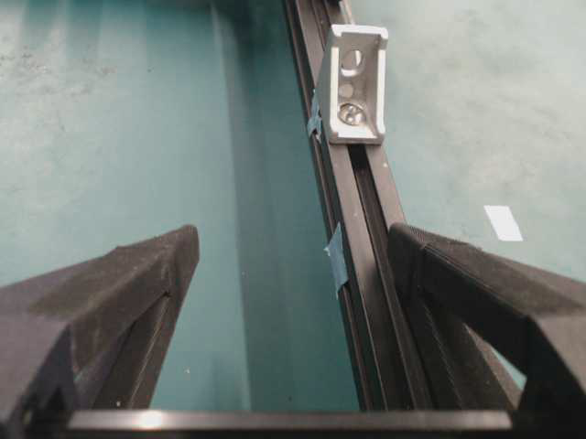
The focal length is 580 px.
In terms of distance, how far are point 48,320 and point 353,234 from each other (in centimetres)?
9.7

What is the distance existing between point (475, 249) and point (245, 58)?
6.85 inches

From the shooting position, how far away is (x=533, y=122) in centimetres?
27.7

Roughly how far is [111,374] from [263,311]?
0.070 m

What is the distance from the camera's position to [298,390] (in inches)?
6.85

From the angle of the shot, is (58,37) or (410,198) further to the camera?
(58,37)

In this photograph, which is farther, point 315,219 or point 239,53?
point 239,53

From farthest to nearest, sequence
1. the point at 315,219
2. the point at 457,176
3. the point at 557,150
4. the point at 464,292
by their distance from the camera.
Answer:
the point at 557,150, the point at 457,176, the point at 315,219, the point at 464,292

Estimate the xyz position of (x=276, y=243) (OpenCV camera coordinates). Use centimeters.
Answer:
(-0.2, 1.0, 20.9)

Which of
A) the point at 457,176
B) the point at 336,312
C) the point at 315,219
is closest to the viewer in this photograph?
the point at 336,312

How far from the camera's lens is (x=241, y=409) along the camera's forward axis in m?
0.168

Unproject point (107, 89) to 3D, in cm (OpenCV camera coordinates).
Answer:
(-7.5, -5.4, 24.9)

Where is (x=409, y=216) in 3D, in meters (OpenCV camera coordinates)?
(0.049, 0.000, 0.227)

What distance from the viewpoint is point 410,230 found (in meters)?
0.157

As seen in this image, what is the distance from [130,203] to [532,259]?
0.497 ft

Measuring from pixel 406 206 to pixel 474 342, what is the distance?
0.101 meters

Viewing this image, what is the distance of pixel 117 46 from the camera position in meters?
0.269

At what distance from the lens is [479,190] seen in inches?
9.48

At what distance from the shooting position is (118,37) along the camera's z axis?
27.4cm

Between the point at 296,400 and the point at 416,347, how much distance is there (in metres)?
0.043

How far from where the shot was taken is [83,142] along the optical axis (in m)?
0.227

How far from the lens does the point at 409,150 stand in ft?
0.824

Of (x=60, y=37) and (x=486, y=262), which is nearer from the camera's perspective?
(x=486, y=262)
